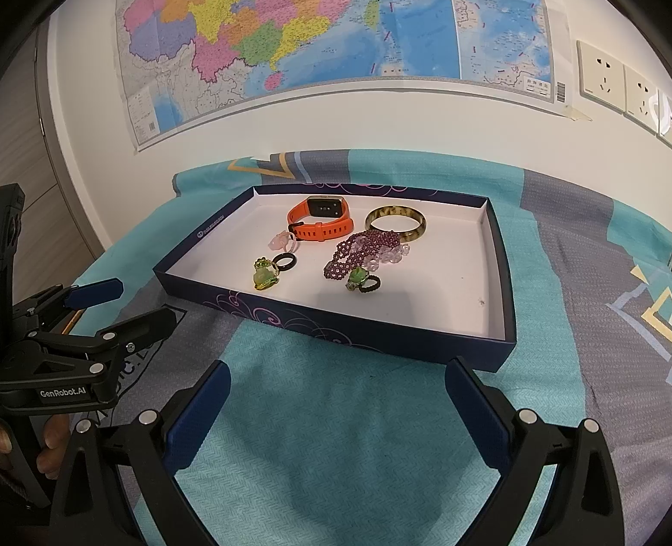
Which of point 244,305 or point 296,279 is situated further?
point 296,279

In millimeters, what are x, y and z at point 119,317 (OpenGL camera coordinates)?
(-236, -44, -214)

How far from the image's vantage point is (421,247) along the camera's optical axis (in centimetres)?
23.1

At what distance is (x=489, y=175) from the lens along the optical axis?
0.965ft

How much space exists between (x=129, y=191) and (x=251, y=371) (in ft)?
2.94

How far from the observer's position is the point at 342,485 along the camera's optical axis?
9.8cm

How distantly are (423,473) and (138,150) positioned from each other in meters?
0.87

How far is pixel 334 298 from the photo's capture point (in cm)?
19.7

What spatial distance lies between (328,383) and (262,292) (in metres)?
0.10

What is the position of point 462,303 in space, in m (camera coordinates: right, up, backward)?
(0.092, -0.021, -0.176)

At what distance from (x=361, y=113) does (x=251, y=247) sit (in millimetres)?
247

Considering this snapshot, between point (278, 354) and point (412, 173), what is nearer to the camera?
point (278, 354)

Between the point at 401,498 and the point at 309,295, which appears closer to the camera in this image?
the point at 401,498

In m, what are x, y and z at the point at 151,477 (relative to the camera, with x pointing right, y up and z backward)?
(-0.043, -0.047, -0.036)

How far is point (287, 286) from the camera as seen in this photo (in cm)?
21.4

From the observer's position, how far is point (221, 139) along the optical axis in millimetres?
435

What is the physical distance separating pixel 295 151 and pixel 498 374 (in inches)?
16.13

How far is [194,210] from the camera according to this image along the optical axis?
0.40 meters

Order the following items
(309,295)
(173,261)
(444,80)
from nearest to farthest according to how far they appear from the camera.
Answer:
1. (309,295)
2. (173,261)
3. (444,80)

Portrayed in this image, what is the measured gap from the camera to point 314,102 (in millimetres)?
340

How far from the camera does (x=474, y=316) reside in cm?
16.5

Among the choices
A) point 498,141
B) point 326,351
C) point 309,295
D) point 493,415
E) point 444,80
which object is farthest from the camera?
point 498,141

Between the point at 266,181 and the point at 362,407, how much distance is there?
0.41 meters
